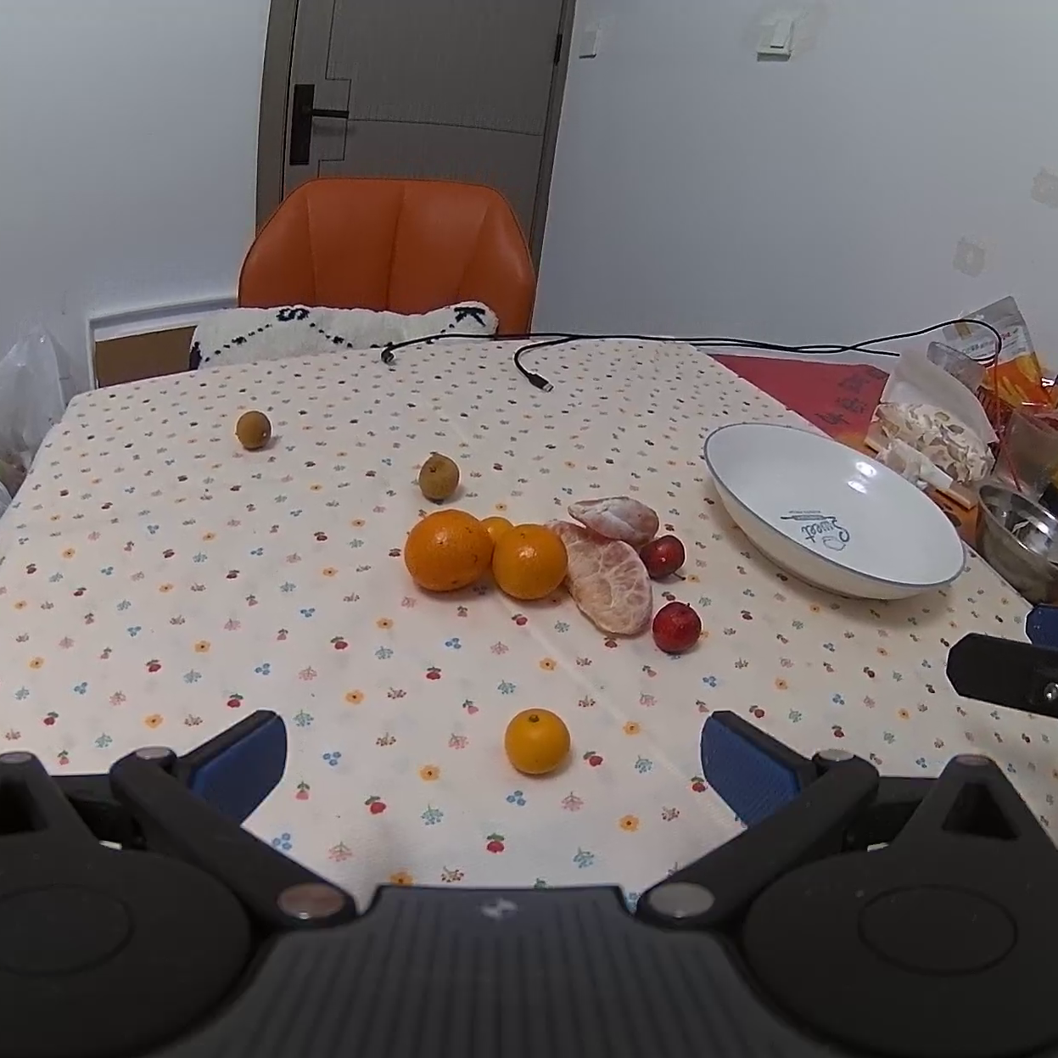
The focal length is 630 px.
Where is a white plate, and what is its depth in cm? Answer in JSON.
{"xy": [831, 515], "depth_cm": 43.9}
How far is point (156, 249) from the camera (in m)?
1.379
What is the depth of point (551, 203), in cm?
176.3
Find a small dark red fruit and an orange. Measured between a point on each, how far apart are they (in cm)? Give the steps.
Small dark red fruit: at (674, 622), depth ≈ 30.3 cm
Orange: at (449, 549), depth ≈ 30.7 cm
Offset in the image plane ≈ 11.7 cm
Depth offset = 30.7 − 30.3 = 0.4 cm
Straight-line distance = √(offset in the image plane² + depth offset²) = √(11.7² + 0.4²) = 11.7 cm
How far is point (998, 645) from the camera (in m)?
0.139
